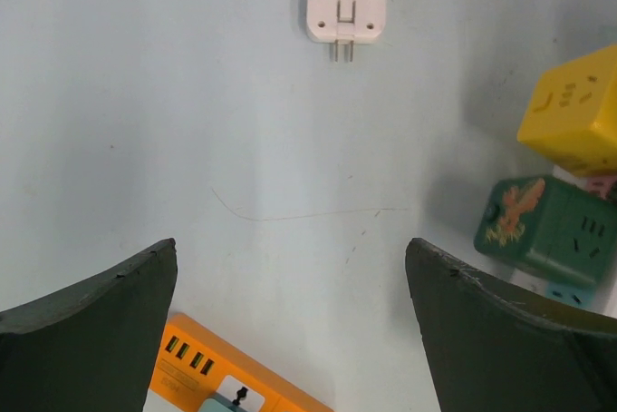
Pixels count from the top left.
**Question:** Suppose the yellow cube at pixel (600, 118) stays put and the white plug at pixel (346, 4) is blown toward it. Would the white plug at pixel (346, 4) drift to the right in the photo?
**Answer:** yes

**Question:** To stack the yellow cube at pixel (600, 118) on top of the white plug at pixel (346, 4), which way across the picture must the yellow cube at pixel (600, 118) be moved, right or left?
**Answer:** left

